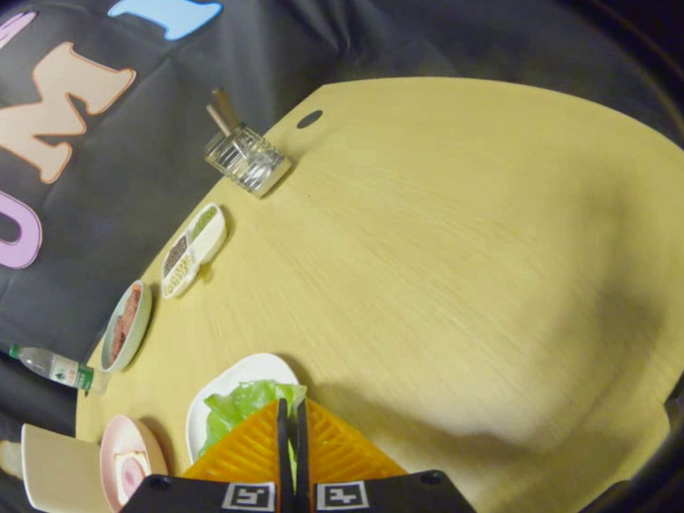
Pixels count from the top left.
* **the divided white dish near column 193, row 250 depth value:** 40.6 centimetres.
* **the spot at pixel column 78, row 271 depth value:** 59.6 centimetres.
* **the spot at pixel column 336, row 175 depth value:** 31.6 centimetres.
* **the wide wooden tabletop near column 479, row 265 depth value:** 16.4 centimetres.
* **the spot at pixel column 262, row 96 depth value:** 60.2 centimetres.
